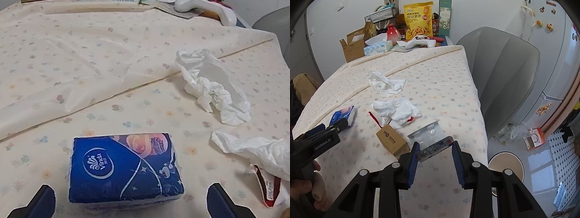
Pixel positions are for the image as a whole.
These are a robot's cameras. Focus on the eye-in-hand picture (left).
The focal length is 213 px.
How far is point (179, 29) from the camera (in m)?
0.325
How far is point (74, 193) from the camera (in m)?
0.125
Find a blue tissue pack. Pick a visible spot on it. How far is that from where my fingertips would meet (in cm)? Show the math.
Where the fingertips would meet: at (129, 184), depth: about 13.1 cm
Blue tissue pack: at (125, 172), depth: about 13.4 cm
Forward = object depth - fingertip depth = 13.4 - 13.1 = 0.3 cm
Right of the fingertips: about -0.3 cm
Down from the fingertips: about -0.7 cm
Distance = sqrt(forward^2 + right^2 + down^2) = sqrt(0.3^2 + (-0.3)^2 + (-0.7)^2) = 0.8 cm
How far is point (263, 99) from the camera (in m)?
0.249
